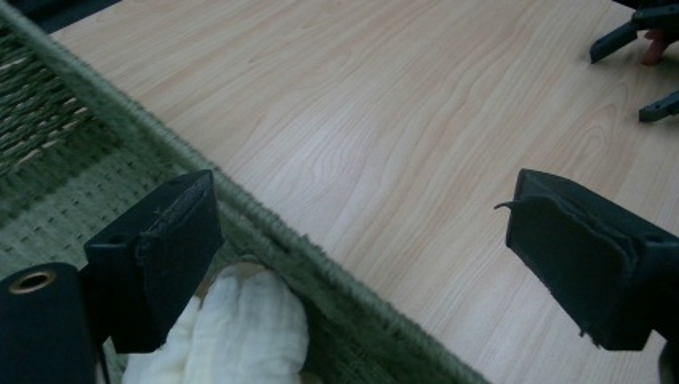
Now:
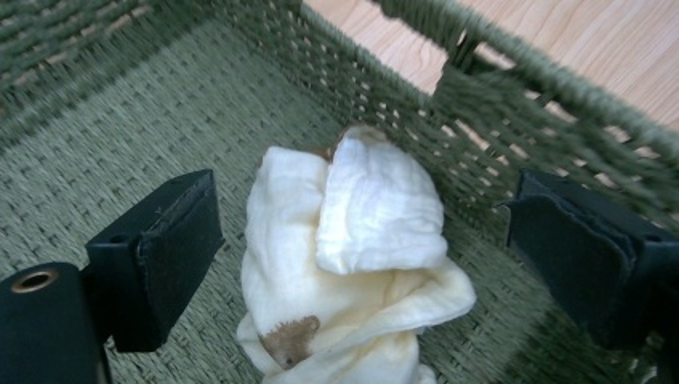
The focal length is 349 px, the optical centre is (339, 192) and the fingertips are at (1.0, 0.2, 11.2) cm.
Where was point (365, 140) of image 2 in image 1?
[242, 273]
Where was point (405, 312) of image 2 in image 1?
out of view
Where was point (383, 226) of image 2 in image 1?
[245, 369]
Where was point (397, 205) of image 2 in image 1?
[261, 345]
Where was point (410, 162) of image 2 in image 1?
[282, 293]
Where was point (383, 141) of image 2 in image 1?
[261, 271]
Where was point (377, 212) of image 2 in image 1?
[241, 354]
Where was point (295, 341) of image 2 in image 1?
out of view
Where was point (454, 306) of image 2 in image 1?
out of view
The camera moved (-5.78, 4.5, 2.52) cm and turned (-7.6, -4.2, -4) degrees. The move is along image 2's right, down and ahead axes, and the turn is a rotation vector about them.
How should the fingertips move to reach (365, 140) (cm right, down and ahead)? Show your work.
Match in image 1: (242, 273)
Lens distortion: small
Corrected for the turn = (242, 273) rotated by (7.6, 4.2, 4) degrees = (267, 219)
Parallax in x = 267 - 365 = -98 px
Pixels from centre = 267 - 339 = -72 px
Depth = (focal length × move right - pixels from centre × move ahead) / parallax = (349 × (-5.78) - (-72) × 2.52) / (-98) = (-2017.22 - (-181.44)) / (-98) = -1835.78 / (-98) = 18.7 cm
Right of the camera = (x - centre x) × depth / focal length = (365 - 339) × 18.7 / 349 = 1.4 cm
Down from the camera = (y - centre y) × depth / focal length = (140 - 192) × 18.7 / 349 = -2.8 cm
From the fingertips = (right, down, depth) - fingertips = (1.4, -2.8, 18.7) - (1.0, 0.2, 11.2) = (0.4, -3.0, 7.5) cm
Would closing now pinch that exact spot? no
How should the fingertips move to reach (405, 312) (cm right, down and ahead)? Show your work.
Match in image 1: out of view, so can't triangulate
Depth ≈ 14.0 cm
Right of the camera = (x - centre x) × depth / focal length = (405 - 339) × 14.0 / 349 = 2.6 cm
Down from the camera = (y - centre y) × depth / focal length = (312 - 192) × 14.0 / 349 = 4.8 cm
From the fingertips = (right, down, depth) - fingertips = (2.6, 4.8, 14.0) - (1.0, 0.2, 11.2) = (1.6, 4.6, 2.8) cm
Would closing now pinch that exact spot? no
